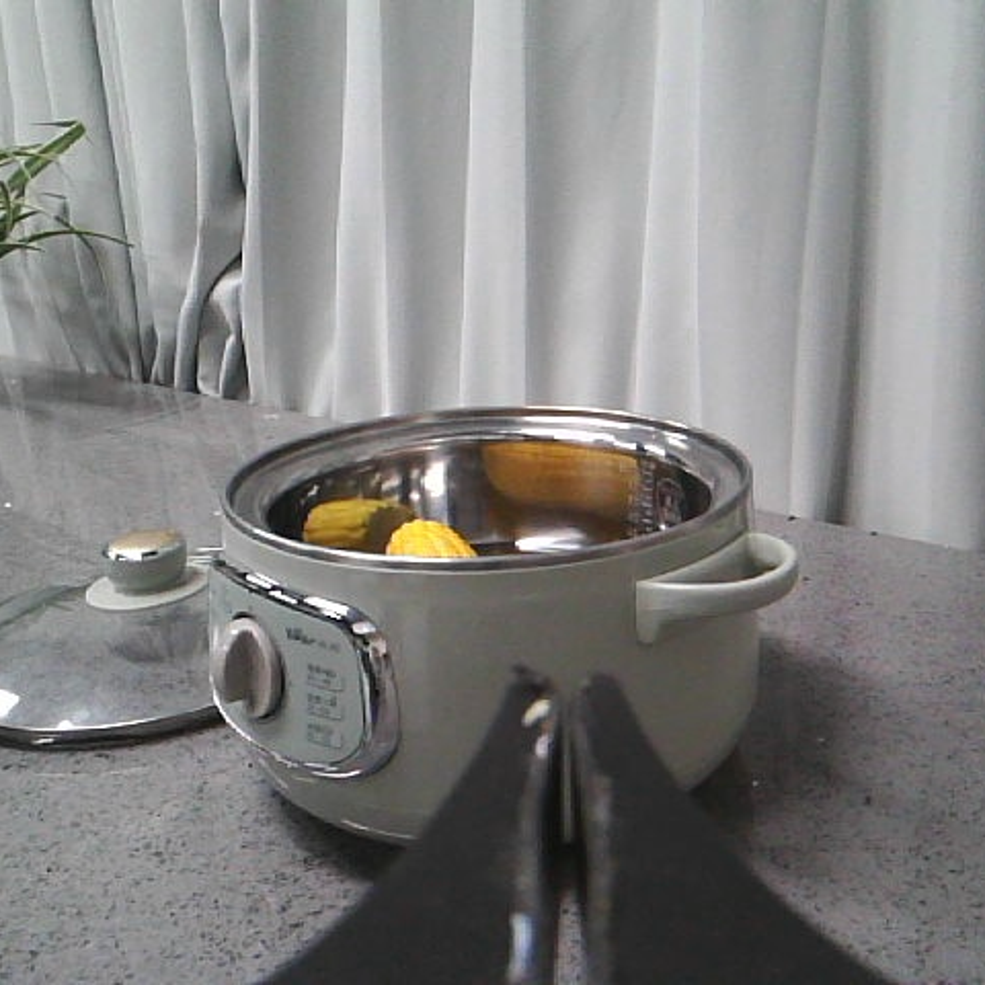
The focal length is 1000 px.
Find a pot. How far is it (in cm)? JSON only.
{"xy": [364, 665], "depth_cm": 35.2}
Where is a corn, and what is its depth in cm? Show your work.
Location: (423, 538)
Edges: (393, 536), (465, 540)
Size in the image = √((465 − 393)² + (540 − 536)²) = 72 px
Real size ≈ 3.5 cm
Distance = focal length × real size ÷ size in the image = 1000 × 3.5 ÷ 72 = 48.6 cm
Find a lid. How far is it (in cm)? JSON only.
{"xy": [68, 665], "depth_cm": 55.7}
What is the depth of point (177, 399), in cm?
121.0
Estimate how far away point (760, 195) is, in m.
0.731
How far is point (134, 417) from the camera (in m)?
1.119
